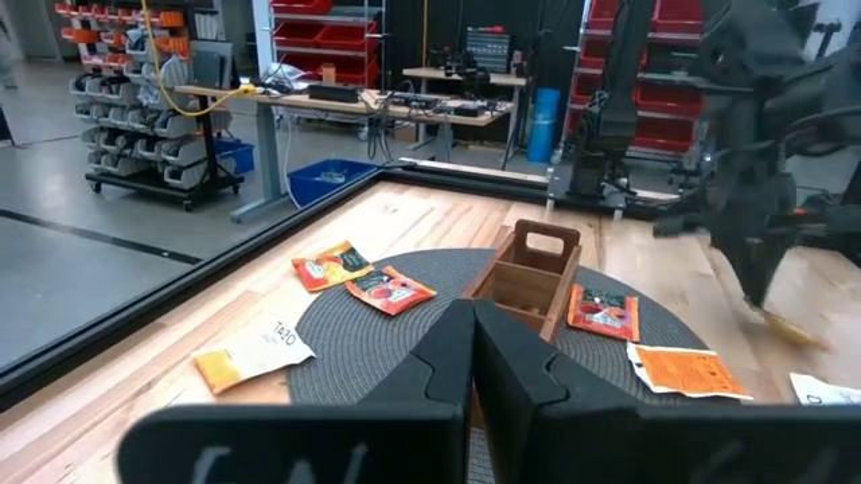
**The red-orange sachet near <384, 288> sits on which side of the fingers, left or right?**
Confirmed: left.

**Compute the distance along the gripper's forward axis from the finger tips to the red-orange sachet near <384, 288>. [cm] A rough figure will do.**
Approximately 31 cm.

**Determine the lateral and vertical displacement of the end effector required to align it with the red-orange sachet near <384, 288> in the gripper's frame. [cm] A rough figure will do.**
It's 6 cm to the left and 14 cm down.

